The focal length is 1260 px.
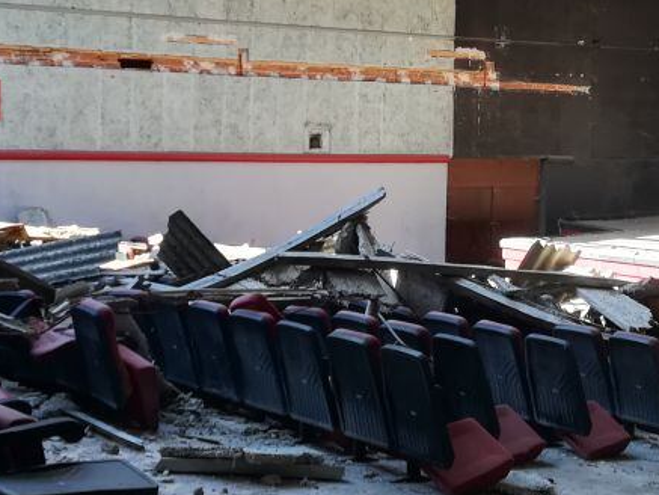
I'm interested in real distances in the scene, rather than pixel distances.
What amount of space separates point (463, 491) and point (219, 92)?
385 inches

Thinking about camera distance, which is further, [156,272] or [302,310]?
[156,272]

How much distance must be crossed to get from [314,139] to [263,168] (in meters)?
0.85

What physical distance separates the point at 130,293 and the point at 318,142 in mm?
7836

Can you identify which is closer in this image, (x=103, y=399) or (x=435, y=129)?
(x=103, y=399)

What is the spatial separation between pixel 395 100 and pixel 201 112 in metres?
2.92

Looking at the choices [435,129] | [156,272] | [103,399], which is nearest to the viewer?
[103,399]

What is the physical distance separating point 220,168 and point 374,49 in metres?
2.78

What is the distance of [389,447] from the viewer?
6.64m

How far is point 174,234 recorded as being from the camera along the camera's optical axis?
1108 cm

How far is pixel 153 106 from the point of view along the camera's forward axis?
586 inches

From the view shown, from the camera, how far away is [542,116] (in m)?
18.3

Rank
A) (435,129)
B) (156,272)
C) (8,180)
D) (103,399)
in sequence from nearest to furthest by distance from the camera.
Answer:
1. (103,399)
2. (156,272)
3. (8,180)
4. (435,129)

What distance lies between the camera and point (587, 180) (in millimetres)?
19036

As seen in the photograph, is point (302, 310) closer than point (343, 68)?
Yes

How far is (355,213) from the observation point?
1137 centimetres

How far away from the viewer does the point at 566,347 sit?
24.9 ft

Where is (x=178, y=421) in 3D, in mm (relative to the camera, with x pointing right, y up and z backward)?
(-913, -1045, -7764)

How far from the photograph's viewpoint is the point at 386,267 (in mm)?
10757

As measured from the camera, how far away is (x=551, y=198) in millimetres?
18652

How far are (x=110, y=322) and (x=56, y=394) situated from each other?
1.15 metres

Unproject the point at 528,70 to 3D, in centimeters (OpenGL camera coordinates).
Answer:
(287, 256, -1809)

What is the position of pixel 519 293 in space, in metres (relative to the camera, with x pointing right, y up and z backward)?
(1.67, -0.40, -11.19)
